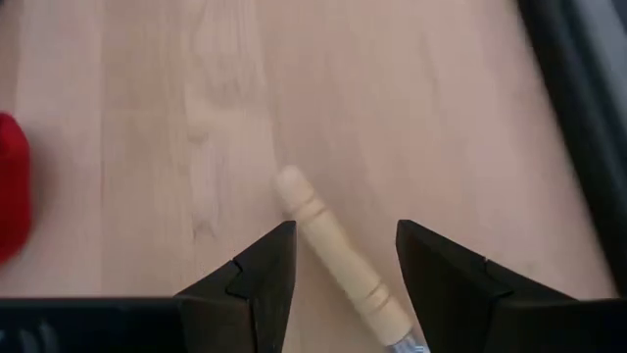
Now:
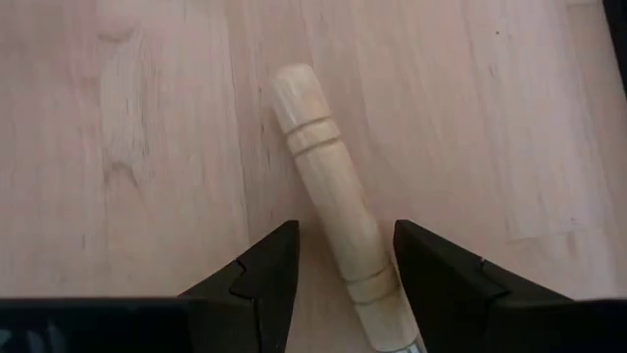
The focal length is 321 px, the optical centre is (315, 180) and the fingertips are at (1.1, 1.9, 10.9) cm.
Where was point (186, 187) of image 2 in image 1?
[246, 241]
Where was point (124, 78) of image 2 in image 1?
[205, 166]
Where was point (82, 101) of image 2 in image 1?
[179, 181]
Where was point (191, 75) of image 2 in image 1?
[248, 165]
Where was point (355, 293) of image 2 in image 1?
[361, 309]
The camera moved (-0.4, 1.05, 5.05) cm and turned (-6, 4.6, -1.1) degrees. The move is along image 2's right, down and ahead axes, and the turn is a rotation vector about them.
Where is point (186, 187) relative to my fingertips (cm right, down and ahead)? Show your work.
In image 1: (246, 241)
Lens distortion: small
Without the rotation = (246, 241) rotated by (6, -4.6, 1.1) degrees = (219, 206)
Disparity in x = 219 - 186 = 33 px
Pixels from centre = 219 - 315 = -96 px
Depth = (focal length * move right - pixels from centre * move ahead) / disparity = (321 * (-0.4) - (-96) * 5.05) / 33 = (-128.4 - (-484.8)) / 33 = 356.4 / 33 = 10.8 cm
Right of the camera = (x - centre x) * depth / focal length = (186 - 315) * 10.8 / 321 = -4.3 cm
Down from the camera = (y - centre y) * depth / focal length = (187 - 180) * 10.8 / 321 = 0.2 cm
Offset = (right, down, depth) - fingertips = (-4.3, 0.2, 10.8) - (1.1, 1.9, 10.9) = (-5.4, -1.7, -0.1) cm
Between the fingers? no
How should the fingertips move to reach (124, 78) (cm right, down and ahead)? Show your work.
In image 1: (205, 166)
Lens distortion: small
Without the rotation = (205, 166) rotated by (6, -4.6, 1.1) degrees = (175, 129)
Disparity in x = 175 - 124 = 51 px
Pixels from centre = 175 - 315 = -140 px
Depth = (focal length * move right - pixels from centre * move ahead) / disparity = (321 * (-0.4) - (-140) * 5.05) / 51 = (-128.4 - (-707)) / 51 = 578.6 / 51 = 11.3 cm
Right of the camera = (x - centre x) * depth / focal length = (124 - 315) * 11.3 / 321 = -6.7 cm
Down from the camera = (y - centre y) * depth / focal length = (78 - 180) * 11.3 / 321 = -3.6 cm
Offset = (right, down, depth) - fingertips = (-6.7, -3.6, 11.3) - (1.1, 1.9, 10.9) = (-7.8, -5.5, 0.4) cm
Between the fingers? no
